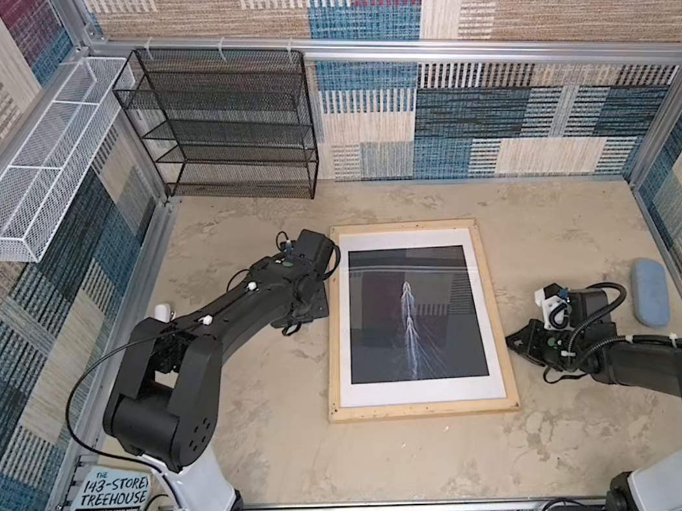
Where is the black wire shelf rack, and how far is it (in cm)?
(215, 122), 112.8 cm
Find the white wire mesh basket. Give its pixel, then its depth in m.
(21, 219), 0.715 m
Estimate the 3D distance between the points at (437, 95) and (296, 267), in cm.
58.5
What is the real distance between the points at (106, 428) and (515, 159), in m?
1.034
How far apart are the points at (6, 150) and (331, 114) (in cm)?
61.0
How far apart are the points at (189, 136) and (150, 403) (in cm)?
80.5
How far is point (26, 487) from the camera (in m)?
0.786
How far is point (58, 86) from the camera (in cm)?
85.5
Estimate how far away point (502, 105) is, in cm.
111.6
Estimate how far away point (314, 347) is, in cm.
95.9
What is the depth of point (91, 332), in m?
0.965
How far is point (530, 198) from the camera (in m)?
1.209
